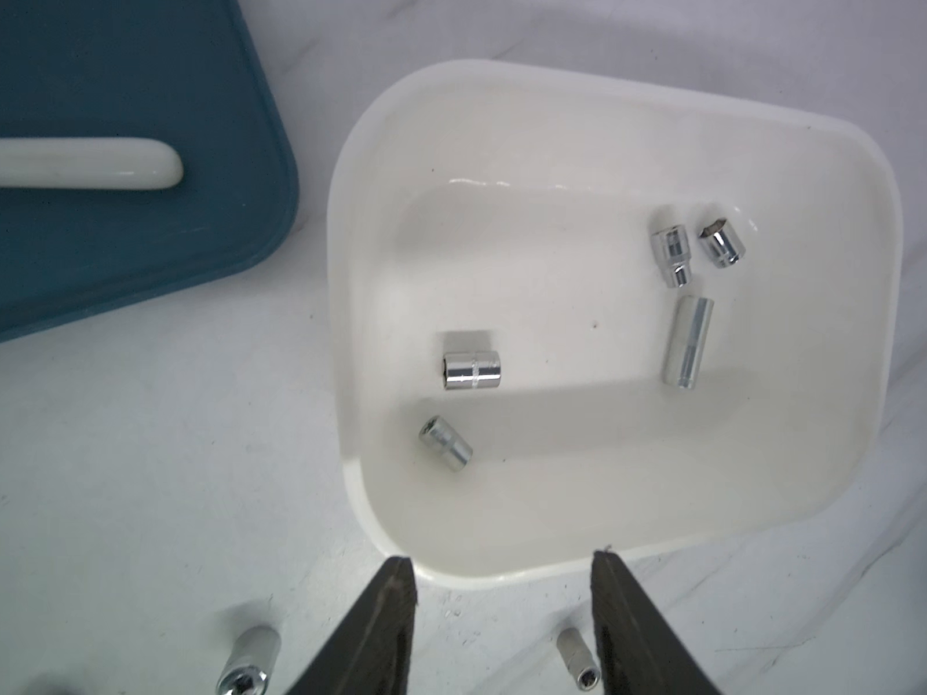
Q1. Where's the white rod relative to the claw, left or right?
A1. left

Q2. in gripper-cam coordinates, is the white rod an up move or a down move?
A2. up

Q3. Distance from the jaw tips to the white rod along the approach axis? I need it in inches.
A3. 3.1

